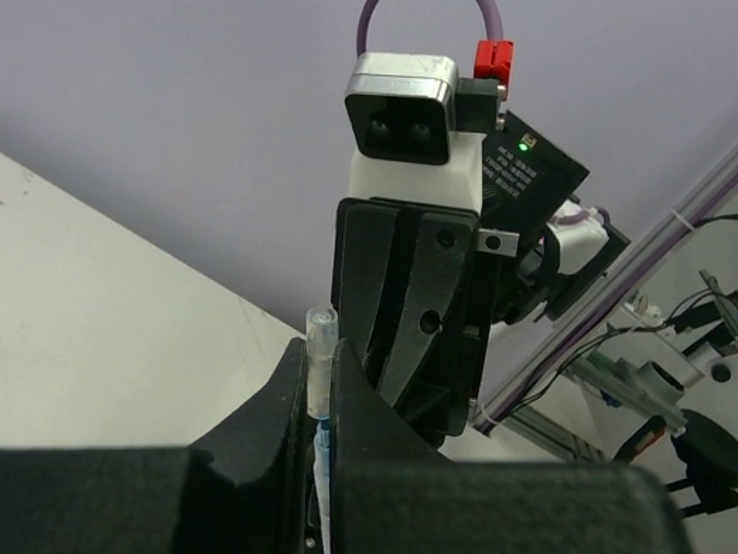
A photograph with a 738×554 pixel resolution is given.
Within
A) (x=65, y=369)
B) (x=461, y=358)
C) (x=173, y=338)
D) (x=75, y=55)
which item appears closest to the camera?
(x=461, y=358)

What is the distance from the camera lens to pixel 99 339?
57.8cm

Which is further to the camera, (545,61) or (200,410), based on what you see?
(545,61)

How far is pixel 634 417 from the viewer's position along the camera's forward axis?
1.354 meters

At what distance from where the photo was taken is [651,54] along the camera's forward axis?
25.33 inches

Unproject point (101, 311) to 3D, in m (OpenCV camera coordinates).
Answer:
(-0.303, 0.039, 0.610)

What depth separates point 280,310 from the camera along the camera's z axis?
0.845m

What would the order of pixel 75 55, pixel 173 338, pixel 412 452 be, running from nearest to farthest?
pixel 412 452, pixel 173 338, pixel 75 55

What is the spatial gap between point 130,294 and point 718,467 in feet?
5.634

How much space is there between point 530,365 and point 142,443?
21.71 inches

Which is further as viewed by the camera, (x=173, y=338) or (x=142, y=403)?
(x=173, y=338)

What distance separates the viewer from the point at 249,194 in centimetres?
77.0

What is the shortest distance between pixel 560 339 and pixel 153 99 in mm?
653

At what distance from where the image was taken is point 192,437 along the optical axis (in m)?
0.551

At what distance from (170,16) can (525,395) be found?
71.6cm

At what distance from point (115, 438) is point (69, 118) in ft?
1.560

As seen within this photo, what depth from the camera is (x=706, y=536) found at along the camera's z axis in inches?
87.50

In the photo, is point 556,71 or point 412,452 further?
point 556,71

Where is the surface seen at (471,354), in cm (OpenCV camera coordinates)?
(4.4, 3.4, 24.1)

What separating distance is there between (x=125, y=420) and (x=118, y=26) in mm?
495

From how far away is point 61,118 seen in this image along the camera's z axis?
0.742m

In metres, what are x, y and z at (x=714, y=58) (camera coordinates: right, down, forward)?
(0.394, -0.249, 0.639)

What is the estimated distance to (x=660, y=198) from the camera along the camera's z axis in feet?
2.335
